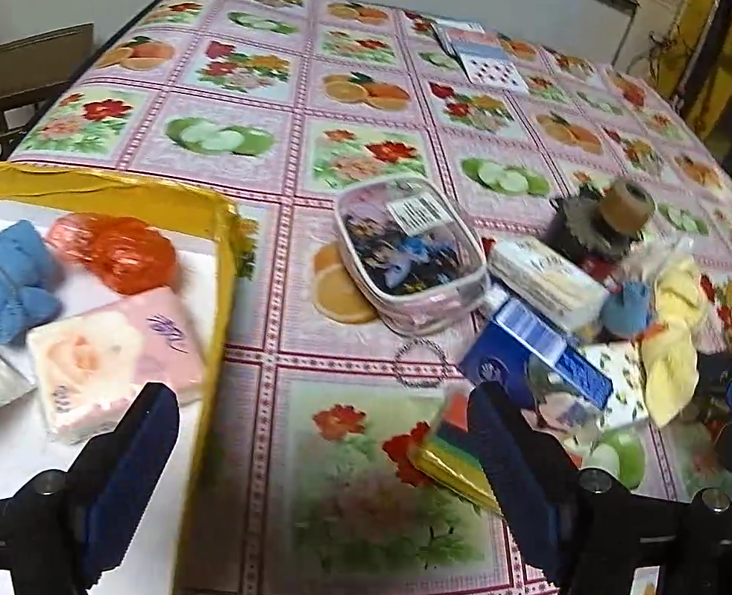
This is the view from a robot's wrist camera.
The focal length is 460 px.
distance camera the point at (83, 330)
(in centimetres) 17.9 cm
Pick the farther one: the point at (94, 65) or the point at (270, 556). The point at (94, 65)
Tell me how much more distant the point at (128, 43) is than the point at (64, 461). (in centimetres) 21.9 cm
distance the point at (418, 555) and the point at (64, 461)
(in centimetres) 16.4 cm
what is distance of the point at (174, 344) to the camera
(in centimetres) 19.1 cm
